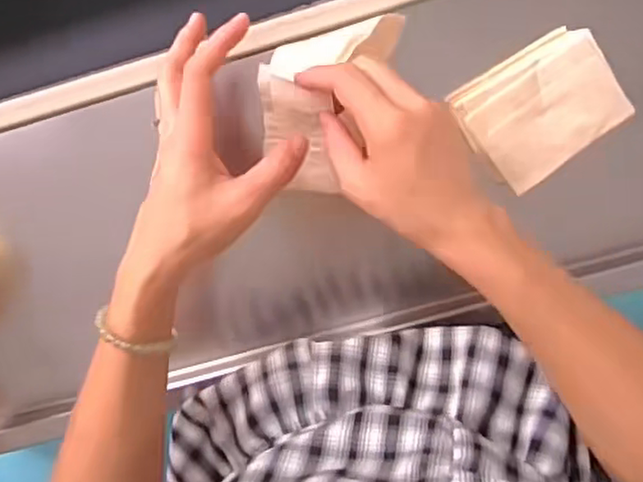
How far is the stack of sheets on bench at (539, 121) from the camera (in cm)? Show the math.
Edge pixels: (474, 151), (611, 67)
Actual size ≈ 11.7 cm
Size in the image = √((611 - 474)² + (151 - 67)²) = 161 px
Focal length ≈ 650 px
Distance from the camera = focal length · actual size / size in the image = 650 · 11.7 / 161 = 47.2 cm
